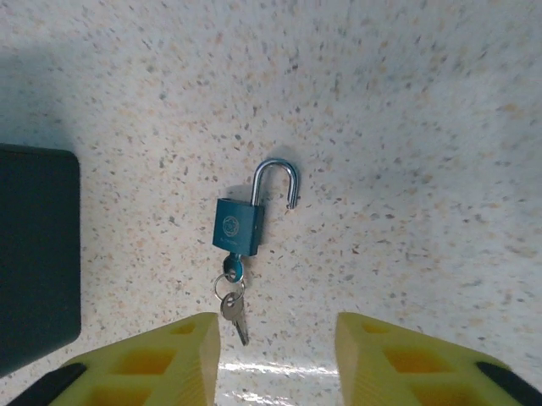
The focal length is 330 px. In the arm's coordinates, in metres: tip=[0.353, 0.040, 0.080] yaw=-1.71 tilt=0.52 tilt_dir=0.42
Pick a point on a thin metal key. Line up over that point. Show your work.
Thin metal key: pixel (232, 306)
Going straight down, the gripper lands at: (319, 274)
Offset right in the picture ≈ -0.043 m
Offset up in the picture ≈ -0.017 m
Picture right, in the arm's axes = (cos(yaw), sin(yaw)) = (cos(-1.71), sin(-1.71)) = (-0.139, -0.990)
Picture up, in the arm's axes = (-sin(yaw), cos(yaw)) = (0.990, -0.139)
Move = offset right · picture right + offset up · picture up = -0.043 · (-0.139, -0.990) + (-0.017) · (0.990, -0.139) = (-0.011, 0.045) m
New position = tip + move = (0.353, 0.040) + (-0.011, 0.045) = (0.342, 0.085) m
Length of the move = √((-0.011)² + 0.045²) = 0.046 m
Lined up already (within 0.02 m)? 0.046 ≥ 0.02, so no
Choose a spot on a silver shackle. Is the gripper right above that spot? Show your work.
Silver shackle: pixel (273, 161)
Going straight down, the gripper lands at: (319, 274)
Offset right in the picture ≈ -0.020 m
Offset up in the picture ≈ 0.055 m
Picture right, in the arm's axes = (cos(yaw), sin(yaw)) = (cos(-1.71), sin(-1.71)) = (-0.139, -0.990)
Picture up, in the arm's axes = (-sin(yaw), cos(yaw)) = (0.990, -0.139)
Move = offset right · picture right + offset up · picture up = -0.020 · (-0.139, -0.990) + 0.055 · (0.990, -0.139) = (0.057, 0.012) m
New position = tip + move = (0.353, 0.040) + (0.057, 0.012) = (0.410, 0.052) m
Length of the move = √(0.057² + 0.012²) = 0.058 m
Lined up (within 0.02 m)? 0.058 ≥ 0.02, so no
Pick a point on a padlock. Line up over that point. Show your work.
Padlock: pixel (240, 219)
Going straight down, the gripper lands at: (319, 274)
Offset right in the picture ≈ -0.035 m
Offset up in the picture ≈ 0.027 m
Picture right, in the arm's axes = (cos(yaw), sin(yaw)) = (cos(-1.71), sin(-1.71)) = (-0.139, -0.990)
Picture up, in the arm's axes = (-sin(yaw), cos(yaw)) = (0.990, -0.139)
Move = offset right · picture right + offset up · picture up = -0.035 · (-0.139, -0.990) + 0.027 · (0.990, -0.139) = (0.032, 0.031) m
New position = tip + move = (0.353, 0.040) + (0.032, 0.031) = (0.385, 0.071) m
Length of the move = √(0.032² + 0.031²) = 0.045 m
Lined up already (within 0.02 m)? 0.045 ≥ 0.02, so no
